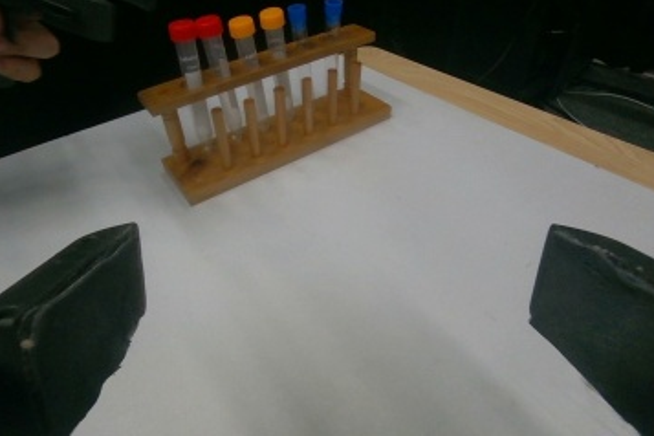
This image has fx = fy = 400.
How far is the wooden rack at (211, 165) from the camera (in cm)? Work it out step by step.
True size ≈ 20.2 cm
Edge pixels: (170, 146), (359, 83)
Apparent size = √((359 - 170)² + (146 - 83)²) = 199 px
Distance = focal length × true size / apparent size = 400 × 20.2 / 199 = 40.6 cm
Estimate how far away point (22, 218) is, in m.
0.356
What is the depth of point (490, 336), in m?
0.247
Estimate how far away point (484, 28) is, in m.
1.345
